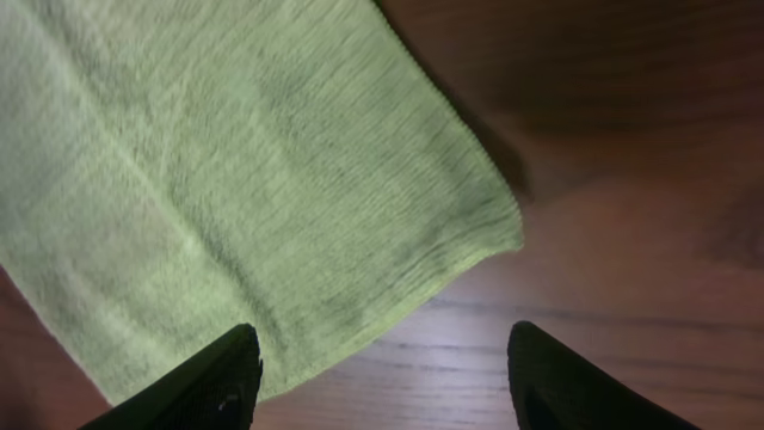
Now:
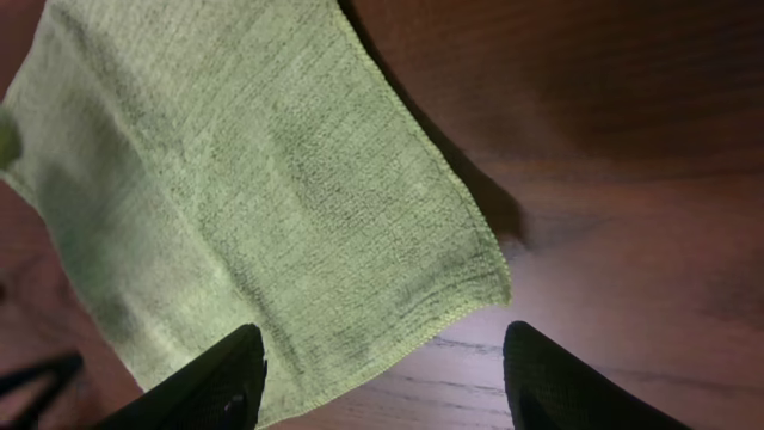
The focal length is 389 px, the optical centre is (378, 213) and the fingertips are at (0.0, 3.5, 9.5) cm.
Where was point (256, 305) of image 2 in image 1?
[234, 275]
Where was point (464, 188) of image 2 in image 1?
[472, 134]
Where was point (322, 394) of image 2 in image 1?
[310, 368]
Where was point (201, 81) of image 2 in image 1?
[172, 27]
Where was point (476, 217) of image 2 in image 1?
[485, 164]
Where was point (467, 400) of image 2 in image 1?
[463, 363]
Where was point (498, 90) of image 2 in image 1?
[504, 36]
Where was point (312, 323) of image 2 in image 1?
[297, 292]
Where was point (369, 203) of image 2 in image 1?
[365, 158]
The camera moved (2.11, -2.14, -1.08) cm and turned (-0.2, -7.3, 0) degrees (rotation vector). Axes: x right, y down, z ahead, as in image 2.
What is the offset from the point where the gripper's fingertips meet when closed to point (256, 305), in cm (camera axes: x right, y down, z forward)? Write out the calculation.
Match in image 1: (234, 275)
Lens distortion: small
Without the rotation = (234, 275) rotated by (0.2, 7.3, 0) degrees = (288, 271)
Shift in y = 271 − 305 = -34 px
Pixels from centre = 271 − 213 = 58 px
Depth = (focal length × move down − pixels from centre × move ahead) / shift = (389 × (-2.14) − 58 × (-1.08)) / (-34) = (-832.46 − (-62.64)) / (-34) = -769.82 / (-34) = 22.6 cm
Right of the camera = (x − centre x) × depth / focal length = (256 − 378) × 22.6 / 389 = -7.1 cm
Down from the camera = (y − centre y) × depth / focal length = (305 − 213) × 22.6 / 389 = 5.3 cm
From the fingertips = (right, down, depth) − fingertips = (-7.1, 5.3, 22.6) − (0.0, 3.5, 9.5) = (-7.1, 1.8, 13.1) cm
Between the fingers? no
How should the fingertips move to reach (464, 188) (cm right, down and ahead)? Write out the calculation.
Match in image 1: (472, 134)
Lens distortion: small
Without the rotation = (472, 134) rotated by (0.2, 7.3, 0) degrees = (527, 129)
Shift in x = 527 − 464 = 63 px
Pixels from centre = 527 − 378 = 149 px
Depth = (focal length × move right − pixels from centre × move ahead) / shift = (389 × 2.11 − 149 × (-1.08)) / 63 = (820.79 − (-160.92)) / 63 = 981.71 / 63 = 15.6 cm
Right of the camera = (x − centre x) × depth / focal length = (464 − 378) × 15.6 / 389 = 3.4 cm
Down from the camera = (y − centre y) × depth / focal length = (188 − 213) × 15.6 / 389 = -1.0 cm
From the fingertips = (right, down, depth) − fingertips = (3.4, -1.0, 15.6) − (0.0, 3.5, 9.5) = (3.4, -4.5, 6.1) cm
Between the fingers? no
